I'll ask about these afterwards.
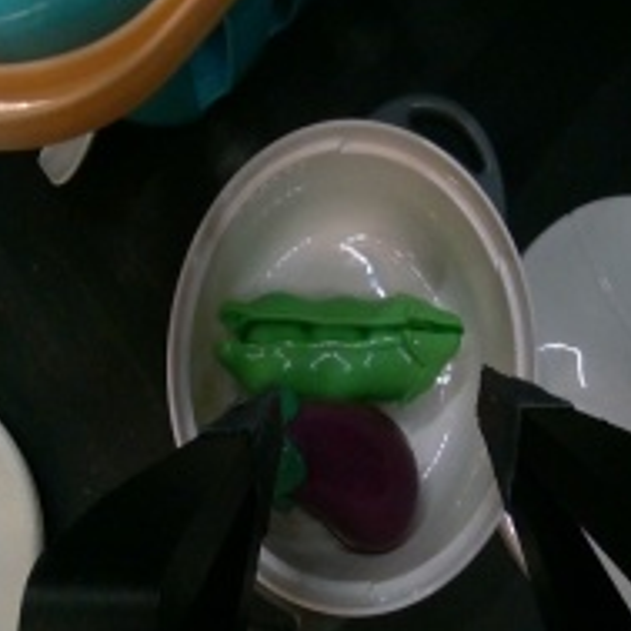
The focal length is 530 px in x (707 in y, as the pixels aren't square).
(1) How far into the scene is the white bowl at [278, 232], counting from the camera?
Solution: 189 mm
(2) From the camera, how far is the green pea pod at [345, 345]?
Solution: 174 mm
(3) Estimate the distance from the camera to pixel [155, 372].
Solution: 211 mm
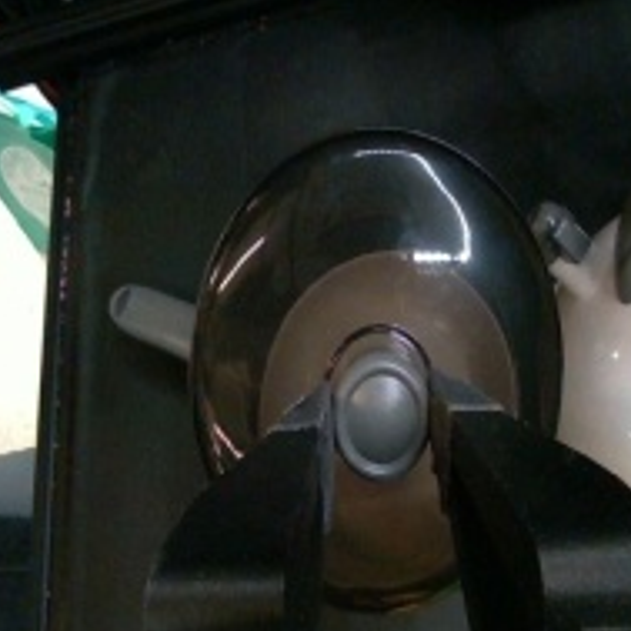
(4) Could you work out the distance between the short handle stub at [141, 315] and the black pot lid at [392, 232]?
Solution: 187 mm
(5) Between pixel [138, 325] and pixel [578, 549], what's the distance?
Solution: 260 mm
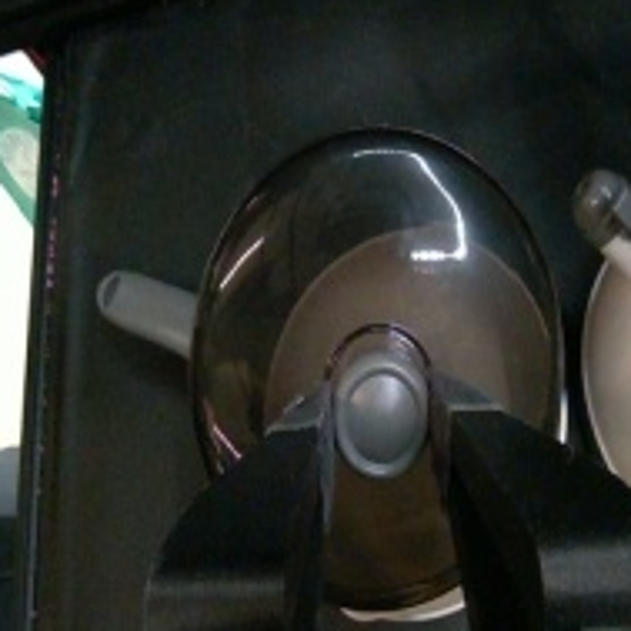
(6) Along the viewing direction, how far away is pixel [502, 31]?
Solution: 301 mm
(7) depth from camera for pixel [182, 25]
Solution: 353 mm
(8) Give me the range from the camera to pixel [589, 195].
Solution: 175 mm
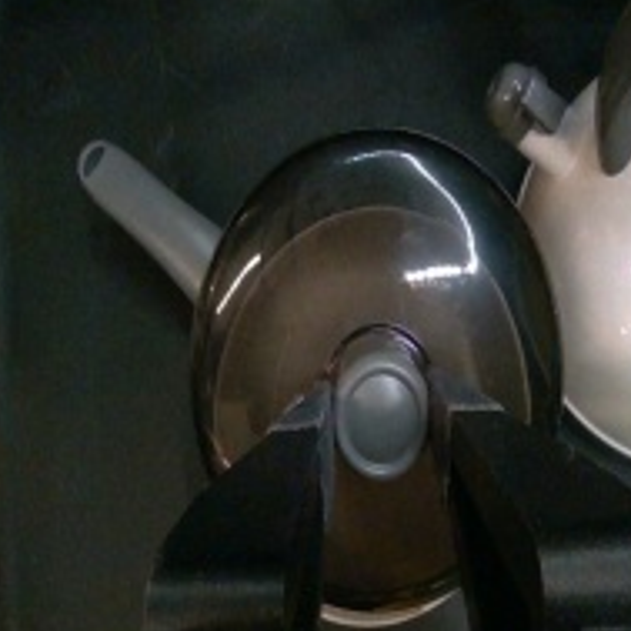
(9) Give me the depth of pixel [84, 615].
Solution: 232 mm
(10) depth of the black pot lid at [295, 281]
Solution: 148 mm
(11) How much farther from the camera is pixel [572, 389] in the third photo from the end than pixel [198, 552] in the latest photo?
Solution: 142 mm
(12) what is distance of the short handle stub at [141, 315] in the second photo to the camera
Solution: 293 mm
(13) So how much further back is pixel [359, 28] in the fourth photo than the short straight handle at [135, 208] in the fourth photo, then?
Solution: 43 mm
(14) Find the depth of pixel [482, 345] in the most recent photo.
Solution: 143 mm
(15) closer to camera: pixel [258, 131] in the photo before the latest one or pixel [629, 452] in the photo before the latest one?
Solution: pixel [629, 452] in the photo before the latest one
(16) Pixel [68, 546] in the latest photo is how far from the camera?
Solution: 242 mm
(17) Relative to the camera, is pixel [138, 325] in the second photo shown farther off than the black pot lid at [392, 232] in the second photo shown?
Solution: yes
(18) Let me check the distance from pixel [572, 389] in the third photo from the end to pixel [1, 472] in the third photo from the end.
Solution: 521 mm
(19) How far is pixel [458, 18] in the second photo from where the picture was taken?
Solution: 354 mm
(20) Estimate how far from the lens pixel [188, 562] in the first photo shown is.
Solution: 81 mm
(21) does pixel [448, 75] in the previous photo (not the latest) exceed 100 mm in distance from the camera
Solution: yes
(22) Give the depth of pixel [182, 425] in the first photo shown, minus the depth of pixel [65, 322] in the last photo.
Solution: -111 mm
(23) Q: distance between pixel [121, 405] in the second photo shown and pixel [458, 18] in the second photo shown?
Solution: 285 mm
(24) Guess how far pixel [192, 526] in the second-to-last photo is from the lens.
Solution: 81 mm
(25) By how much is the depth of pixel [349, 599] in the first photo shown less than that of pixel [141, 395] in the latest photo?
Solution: 103 mm
